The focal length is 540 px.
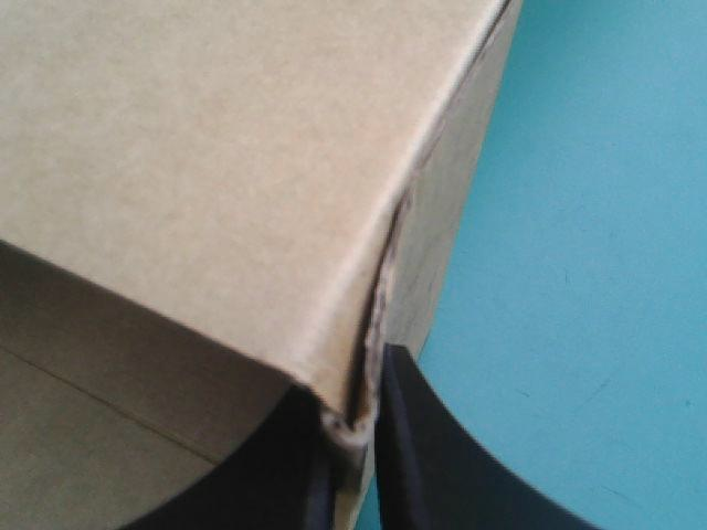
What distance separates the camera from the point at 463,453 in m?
0.078

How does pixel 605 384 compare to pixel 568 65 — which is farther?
pixel 568 65

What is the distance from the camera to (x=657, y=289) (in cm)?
27.4

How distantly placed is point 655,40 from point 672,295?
0.576ft

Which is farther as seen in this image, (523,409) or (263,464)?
(523,409)

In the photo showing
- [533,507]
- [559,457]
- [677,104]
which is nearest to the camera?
[533,507]

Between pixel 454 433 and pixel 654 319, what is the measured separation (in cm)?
22.6

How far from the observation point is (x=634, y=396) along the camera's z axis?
0.252 meters

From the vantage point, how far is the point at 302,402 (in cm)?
9.1

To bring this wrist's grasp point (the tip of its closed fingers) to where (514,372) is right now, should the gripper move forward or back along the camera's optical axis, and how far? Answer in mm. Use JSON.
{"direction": "forward", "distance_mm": 136}

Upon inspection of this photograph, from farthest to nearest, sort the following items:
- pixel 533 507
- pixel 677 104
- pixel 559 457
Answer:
pixel 677 104 → pixel 559 457 → pixel 533 507

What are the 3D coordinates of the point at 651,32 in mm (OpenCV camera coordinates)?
(191, -133, 353)

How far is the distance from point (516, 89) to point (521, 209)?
8.4 cm

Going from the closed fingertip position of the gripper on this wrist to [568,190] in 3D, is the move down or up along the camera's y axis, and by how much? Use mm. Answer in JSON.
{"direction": "up", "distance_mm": 59}

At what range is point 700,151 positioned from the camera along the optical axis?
1.020ft

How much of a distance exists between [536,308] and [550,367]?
0.095 ft

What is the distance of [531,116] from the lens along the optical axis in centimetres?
32.5

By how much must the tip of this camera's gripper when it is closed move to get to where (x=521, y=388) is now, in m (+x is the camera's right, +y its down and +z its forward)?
(0.077, 0.037, 0.132)

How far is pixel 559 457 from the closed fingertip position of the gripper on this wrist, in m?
0.161

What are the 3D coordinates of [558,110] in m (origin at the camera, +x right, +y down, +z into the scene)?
(0.122, -0.076, 0.327)

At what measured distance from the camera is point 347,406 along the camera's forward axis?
0.084 meters

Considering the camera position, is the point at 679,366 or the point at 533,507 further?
the point at 679,366

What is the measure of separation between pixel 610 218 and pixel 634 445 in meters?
0.115

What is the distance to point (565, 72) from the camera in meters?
0.340

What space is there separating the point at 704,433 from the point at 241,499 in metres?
0.252

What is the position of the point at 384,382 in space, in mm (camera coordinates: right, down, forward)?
(6, 26, 100)

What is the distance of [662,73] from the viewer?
0.337 metres
